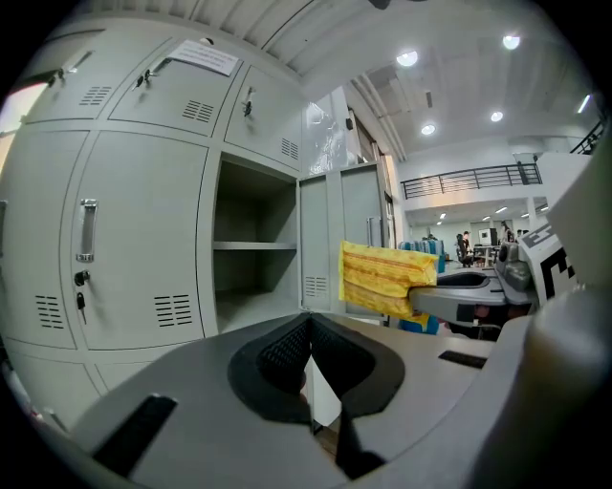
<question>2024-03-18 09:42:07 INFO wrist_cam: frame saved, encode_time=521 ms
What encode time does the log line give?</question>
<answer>521 ms</answer>
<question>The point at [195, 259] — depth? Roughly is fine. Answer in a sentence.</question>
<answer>Looking through the camera, the point at [195, 259] is about 0.24m away.</answer>
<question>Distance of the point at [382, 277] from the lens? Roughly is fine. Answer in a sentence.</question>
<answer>The distance from the camera to the point at [382, 277] is 0.16m.</answer>
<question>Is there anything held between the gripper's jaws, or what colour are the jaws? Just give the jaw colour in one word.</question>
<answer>Black</answer>
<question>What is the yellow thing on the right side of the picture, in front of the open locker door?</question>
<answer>It is a yellow patterned cloth draped over a grey piece of equipment.</answer>
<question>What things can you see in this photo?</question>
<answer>There are grey metal lockers, some keys in locks, a yellow cloth, a black and grey gripper, ceiling lights and a balcony railing.</answer>
